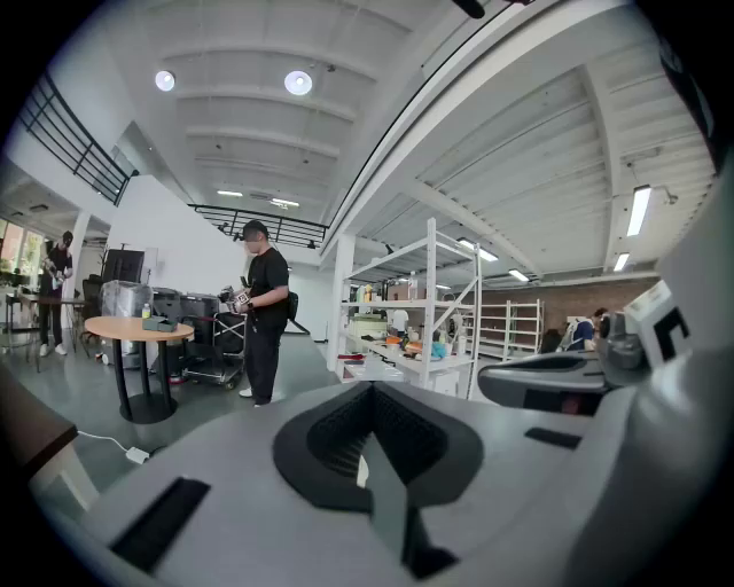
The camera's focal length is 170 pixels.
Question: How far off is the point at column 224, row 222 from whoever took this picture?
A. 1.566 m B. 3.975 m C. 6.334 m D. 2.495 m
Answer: B. 3.975 m

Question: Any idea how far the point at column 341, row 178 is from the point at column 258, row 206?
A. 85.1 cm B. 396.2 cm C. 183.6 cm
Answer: B. 396.2 cm

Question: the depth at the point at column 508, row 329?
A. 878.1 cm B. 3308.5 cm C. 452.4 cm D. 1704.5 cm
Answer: C. 452.4 cm

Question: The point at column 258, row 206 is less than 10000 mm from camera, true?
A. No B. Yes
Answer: B. Yes

